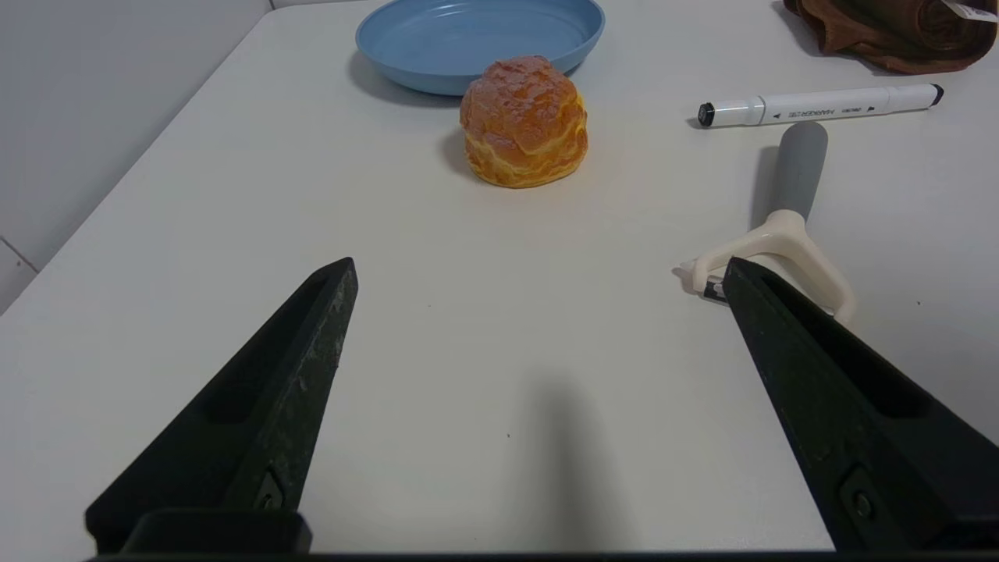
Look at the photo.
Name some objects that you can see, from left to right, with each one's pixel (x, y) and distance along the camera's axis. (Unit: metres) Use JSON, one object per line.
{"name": "blue plate", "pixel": [440, 47], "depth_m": 0.433}
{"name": "white marker pen", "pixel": [769, 109], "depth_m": 0.311}
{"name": "white and gray peeler", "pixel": [803, 147], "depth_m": 0.269}
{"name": "brown cloth", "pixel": [904, 37], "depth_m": 0.359}

